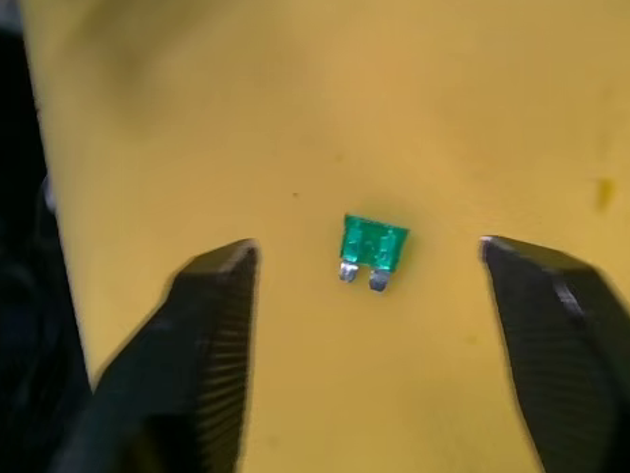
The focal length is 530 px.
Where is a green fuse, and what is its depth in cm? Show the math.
Pixel: (371, 242)
Endpoints: (342, 247), (398, 261)
Apparent size = √((398 − 342)² + (261 − 247)²) = 58 px
Actual size ≈ 1.7 cm
Depth = focal length × actual size / apparent size = 530 × 1.7 / 58 = 15.5 cm
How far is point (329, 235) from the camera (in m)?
0.160
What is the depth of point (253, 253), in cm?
9.9
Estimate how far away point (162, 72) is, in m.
0.209
